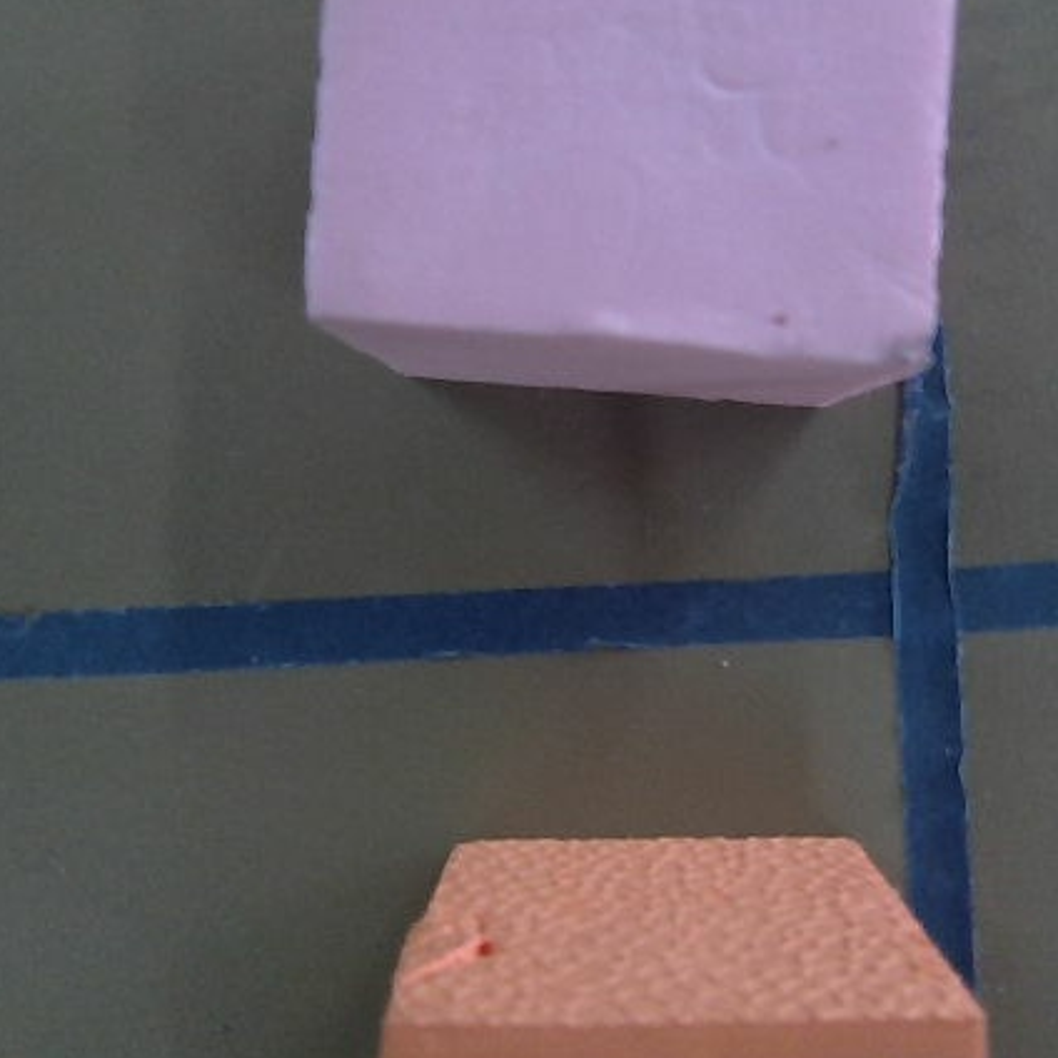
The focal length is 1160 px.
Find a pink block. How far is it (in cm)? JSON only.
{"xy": [627, 123], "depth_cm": 11.1}
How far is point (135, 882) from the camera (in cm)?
16.7
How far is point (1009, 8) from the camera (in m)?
0.174
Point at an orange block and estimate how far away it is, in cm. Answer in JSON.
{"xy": [689, 951], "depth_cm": 12.7}
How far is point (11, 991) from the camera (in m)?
0.166
